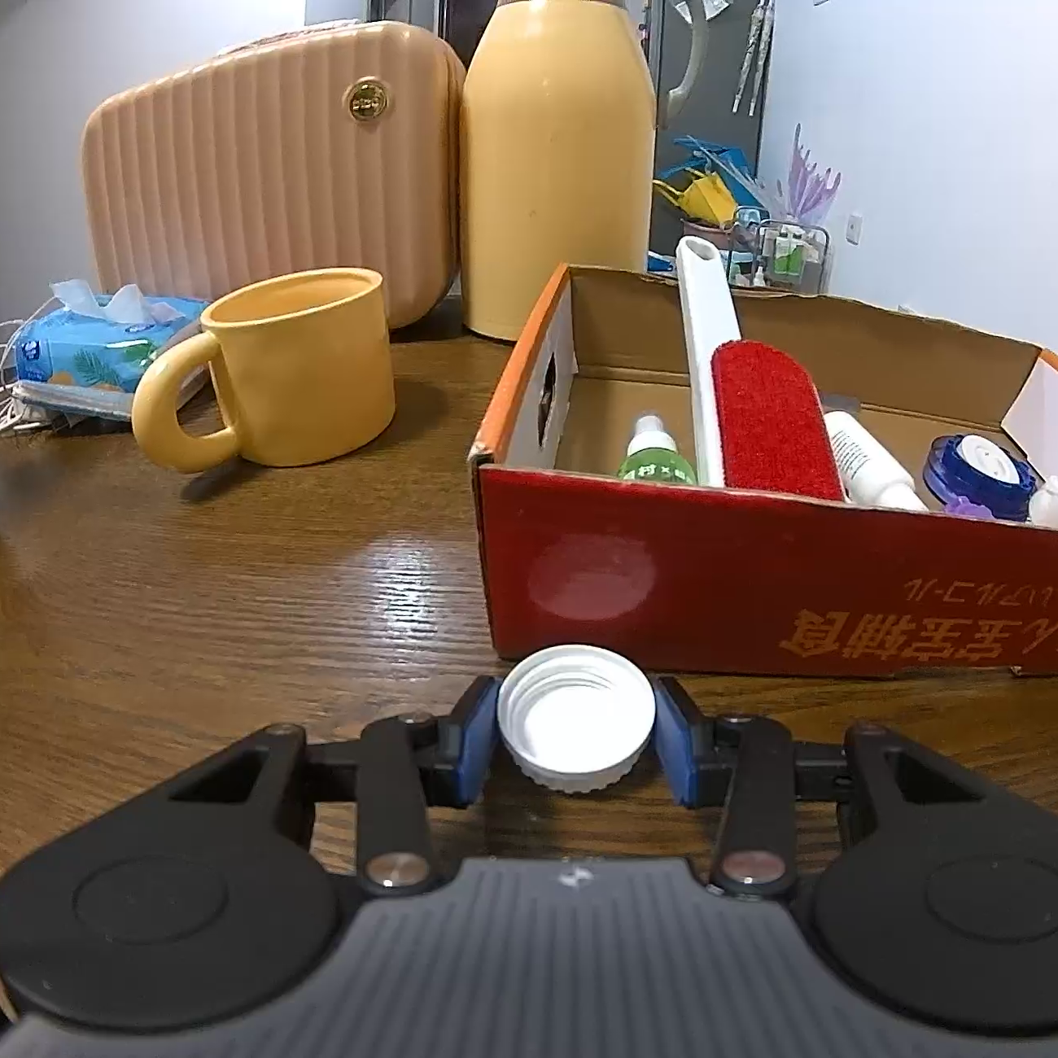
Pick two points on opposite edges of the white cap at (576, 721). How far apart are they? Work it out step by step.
Physical span ≈ 4.0 cm
Edge pixels: (576, 644), (576, 793)
Apparent span = 793 − 644 = 149 px
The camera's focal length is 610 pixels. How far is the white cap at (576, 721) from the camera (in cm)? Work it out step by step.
Distance = focal length × physical span / apparent span = 610 × 4.0 / 149 = 16.4 cm
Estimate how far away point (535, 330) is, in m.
0.221
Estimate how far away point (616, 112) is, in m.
0.324
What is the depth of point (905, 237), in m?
1.246
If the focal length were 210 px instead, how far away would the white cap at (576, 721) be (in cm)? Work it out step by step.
Distance = focal length × physical span / apparent span = 210 × 4.0 / 149 = 5.6 cm
